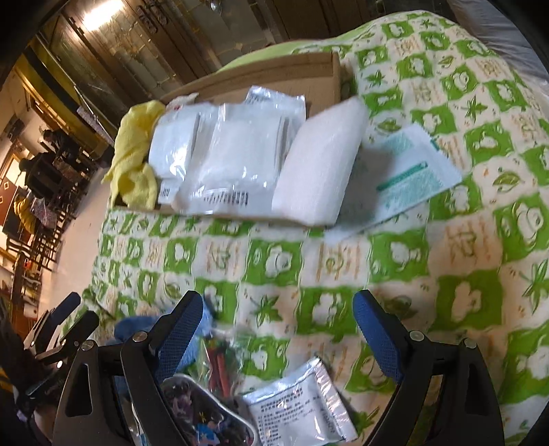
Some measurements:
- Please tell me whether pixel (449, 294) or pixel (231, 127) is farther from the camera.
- Pixel (231, 127) is deeper.
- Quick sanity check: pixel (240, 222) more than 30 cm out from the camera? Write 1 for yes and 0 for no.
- 0
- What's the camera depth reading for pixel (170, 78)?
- Looks like 102.8 cm.
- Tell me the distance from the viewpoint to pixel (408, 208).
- I'd say 13.2 cm.
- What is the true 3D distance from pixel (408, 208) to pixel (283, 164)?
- That's roughly 10.5 cm.
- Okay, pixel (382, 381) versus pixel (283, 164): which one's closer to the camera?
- Pixel (382, 381) is closer to the camera.
